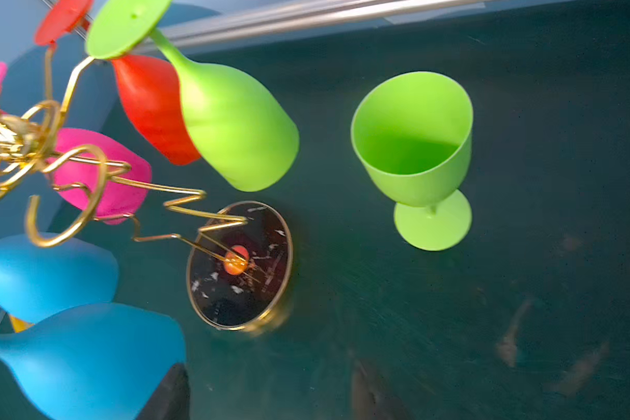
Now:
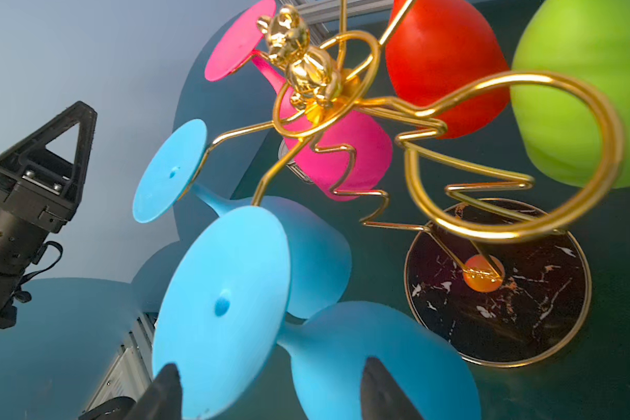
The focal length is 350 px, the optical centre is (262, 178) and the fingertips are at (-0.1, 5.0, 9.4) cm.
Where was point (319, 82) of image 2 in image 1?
[15, 143]
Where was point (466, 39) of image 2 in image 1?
[172, 94]
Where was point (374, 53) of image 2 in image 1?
[57, 118]
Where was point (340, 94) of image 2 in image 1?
[37, 150]
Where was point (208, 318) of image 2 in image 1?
out of view
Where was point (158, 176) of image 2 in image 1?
out of view
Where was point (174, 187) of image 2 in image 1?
out of view
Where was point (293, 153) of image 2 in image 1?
out of view
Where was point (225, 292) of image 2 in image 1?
out of view
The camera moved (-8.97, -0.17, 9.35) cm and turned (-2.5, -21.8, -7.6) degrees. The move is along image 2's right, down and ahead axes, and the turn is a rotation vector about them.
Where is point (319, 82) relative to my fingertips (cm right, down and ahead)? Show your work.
In image 1: (15, 143)
Lens distortion: small
With the camera's turn undone = (15, 143) rotated by (2.5, 21.8, 7.6) degrees = (184, 115)
Shift in x = 184 − 319 = -135 px
Pixels from centre = 184 − 262 = -78 px
Depth = (focal length × move right − pixels from centre × move ahead) ÷ shift = (350 × (-8.97) − (-78) × 9.35) ÷ (-135) = (-3139.5 − (-729.3)) ÷ (-135) = -2410.2 ÷ (-135) = 17.9 cm
Right of the camera ≈ 2.9 cm
Down from the camera ≈ -4.5 cm
Offset = (right, down, depth) − fingertips = (2.9, -4.5, 17.9) − (-0.1, 5.0, 9.4) = (3.0, -9.5, 8.5) cm
Is that point where the fingertips would close? no
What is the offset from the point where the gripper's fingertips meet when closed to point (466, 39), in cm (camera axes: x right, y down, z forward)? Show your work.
In image 1: (172, 94)
Lens distortion: small
With the camera's turn undone = (172, 94) rotated by (2.5, 21.8, 7.6) degrees = (320, 77)
Shift in x = 320 − 466 = -146 px
Pixels from centre = 320 − 262 = 58 px
Depth = (focal length × move right − pixels from centre × move ahead) ÷ shift = (350 × (-8.97) − 58 × 9.35) ÷ (-146) = (-3139.5 − 542.3) ÷ (-146) = -3681.8 ÷ (-146) = 25.2 cm
Right of the camera ≈ 14.6 cm
Down from the camera ≈ -9.3 cm
Offset = (right, down, depth) − fingertips = (14.6, -9.3, 25.2) − (-0.1, 5.0, 9.4) = (14.7, -14.3, 15.8) cm
Is that point where the fingertips would close? no
